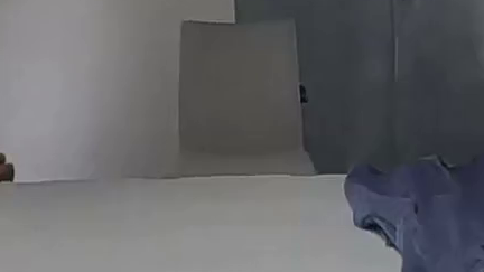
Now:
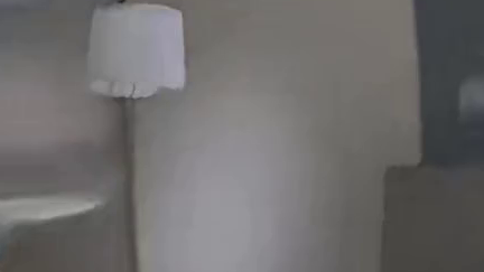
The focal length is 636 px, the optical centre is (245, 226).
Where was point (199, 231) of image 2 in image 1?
[11, 96]
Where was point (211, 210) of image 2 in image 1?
[27, 81]
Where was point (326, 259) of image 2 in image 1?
[142, 125]
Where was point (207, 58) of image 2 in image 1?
out of view
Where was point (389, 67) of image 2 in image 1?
out of view
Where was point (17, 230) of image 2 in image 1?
out of view
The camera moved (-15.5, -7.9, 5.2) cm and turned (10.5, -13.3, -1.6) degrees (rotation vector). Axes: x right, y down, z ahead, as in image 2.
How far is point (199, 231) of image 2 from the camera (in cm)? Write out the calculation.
Same point in image 1: (11, 96)
Lens distortion: too large to triangulate
Depth by eye: about 295.8 cm
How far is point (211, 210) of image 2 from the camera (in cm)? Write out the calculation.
Same point in image 1: (27, 81)
Lens distortion: too large to triangulate
Depth by eye: about 294.0 cm
